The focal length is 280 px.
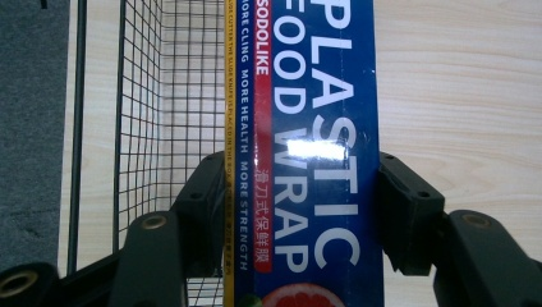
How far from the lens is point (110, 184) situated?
25.2cm

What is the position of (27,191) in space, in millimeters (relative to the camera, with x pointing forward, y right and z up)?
(869, -769, -118)

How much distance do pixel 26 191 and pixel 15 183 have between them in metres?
0.039

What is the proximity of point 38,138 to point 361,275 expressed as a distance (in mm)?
1101

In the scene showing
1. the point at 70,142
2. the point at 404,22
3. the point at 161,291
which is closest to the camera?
the point at 161,291

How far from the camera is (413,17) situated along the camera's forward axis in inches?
10.68

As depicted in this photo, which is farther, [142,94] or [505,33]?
[505,33]

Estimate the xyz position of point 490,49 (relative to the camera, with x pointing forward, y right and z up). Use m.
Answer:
(0.277, 0.220, 0.105)

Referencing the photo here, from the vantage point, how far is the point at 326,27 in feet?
0.298

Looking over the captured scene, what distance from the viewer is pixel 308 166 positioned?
3.31 inches

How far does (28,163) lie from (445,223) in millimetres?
1139

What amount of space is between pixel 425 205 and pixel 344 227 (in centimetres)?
2.3

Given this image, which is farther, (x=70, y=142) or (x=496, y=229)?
(x=70, y=142)

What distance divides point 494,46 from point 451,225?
30.5cm

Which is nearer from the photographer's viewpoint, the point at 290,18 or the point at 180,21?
the point at 290,18

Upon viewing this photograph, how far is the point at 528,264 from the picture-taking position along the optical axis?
53mm

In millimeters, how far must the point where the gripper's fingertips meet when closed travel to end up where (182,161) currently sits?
169

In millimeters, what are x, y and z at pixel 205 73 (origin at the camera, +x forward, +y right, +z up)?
(257, -61, 74)

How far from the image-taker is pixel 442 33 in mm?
273

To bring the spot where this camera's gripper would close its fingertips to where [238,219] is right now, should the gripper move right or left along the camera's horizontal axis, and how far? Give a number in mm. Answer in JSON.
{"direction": "left", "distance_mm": 19}

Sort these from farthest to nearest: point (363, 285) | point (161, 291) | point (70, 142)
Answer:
point (70, 142)
point (363, 285)
point (161, 291)

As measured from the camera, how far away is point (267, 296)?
7.7 centimetres

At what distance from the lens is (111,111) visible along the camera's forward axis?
252 mm

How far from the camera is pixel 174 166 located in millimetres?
255

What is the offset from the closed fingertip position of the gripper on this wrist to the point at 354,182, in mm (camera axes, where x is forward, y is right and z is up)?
(-28, 16, -1)

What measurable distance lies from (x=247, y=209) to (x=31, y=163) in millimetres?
1090

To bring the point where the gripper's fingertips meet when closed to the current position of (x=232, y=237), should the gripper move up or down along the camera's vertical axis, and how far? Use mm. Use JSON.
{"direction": "down", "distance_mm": 17}
